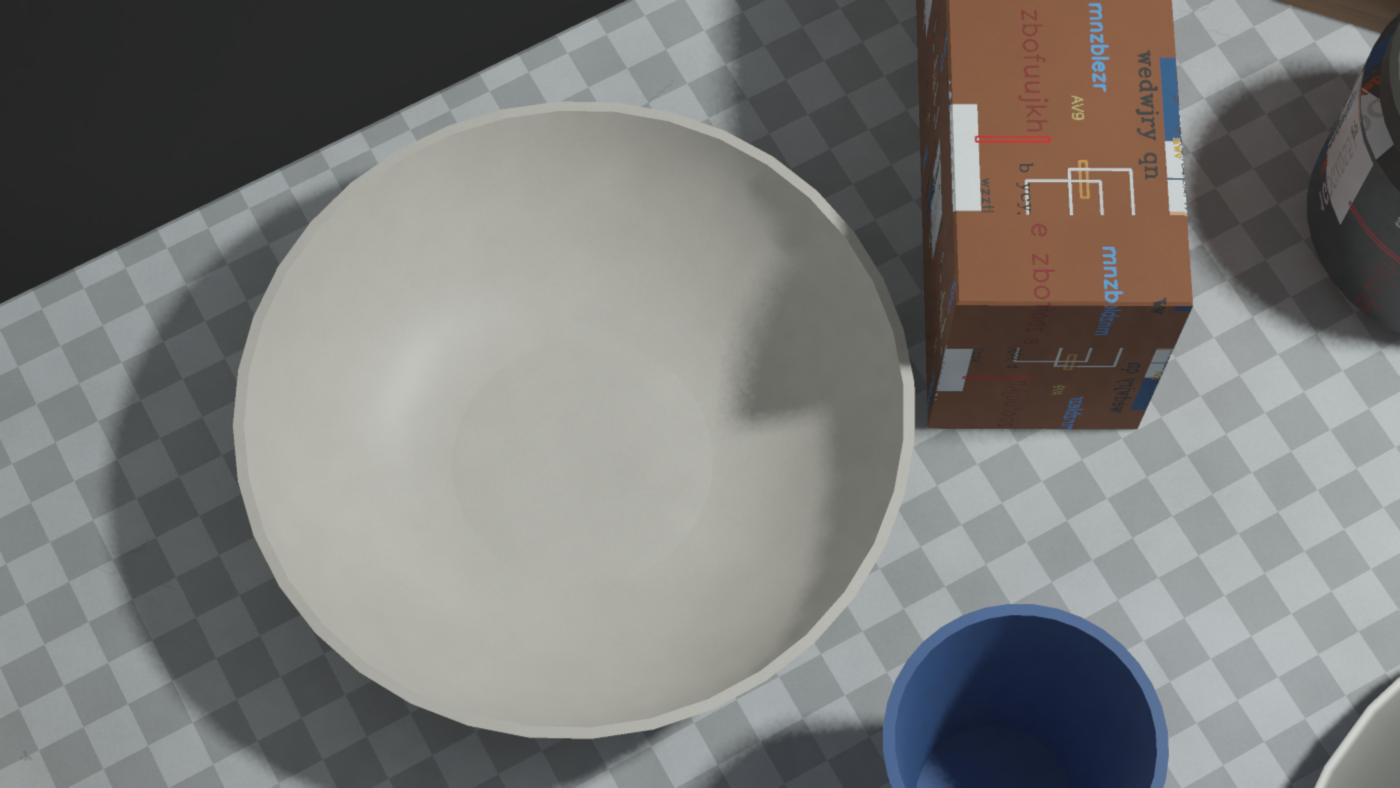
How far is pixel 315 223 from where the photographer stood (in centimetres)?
71.4

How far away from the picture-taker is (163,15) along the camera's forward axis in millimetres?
1829

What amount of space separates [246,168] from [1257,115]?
3.673ft

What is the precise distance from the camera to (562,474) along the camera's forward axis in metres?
0.73

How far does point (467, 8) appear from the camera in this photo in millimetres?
1829

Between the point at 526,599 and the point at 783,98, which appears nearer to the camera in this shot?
the point at 526,599

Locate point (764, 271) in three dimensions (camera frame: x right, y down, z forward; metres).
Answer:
(0.019, -0.036, 0.739)

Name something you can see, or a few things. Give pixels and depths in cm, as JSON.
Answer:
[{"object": "bowl", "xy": [574, 420], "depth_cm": 74.2}]

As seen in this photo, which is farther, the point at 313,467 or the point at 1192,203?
the point at 1192,203

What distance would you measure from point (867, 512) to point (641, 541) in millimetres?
71

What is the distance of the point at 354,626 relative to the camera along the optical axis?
68.9 cm

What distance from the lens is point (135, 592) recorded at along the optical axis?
0.73 m

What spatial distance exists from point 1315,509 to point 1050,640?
125 mm

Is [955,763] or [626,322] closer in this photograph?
[955,763]

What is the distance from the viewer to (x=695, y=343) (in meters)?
0.75

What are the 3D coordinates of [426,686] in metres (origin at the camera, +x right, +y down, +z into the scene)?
(-0.074, 0.079, 0.679)

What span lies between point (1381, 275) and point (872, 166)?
0.510 feet

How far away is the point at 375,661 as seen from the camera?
2.222 feet
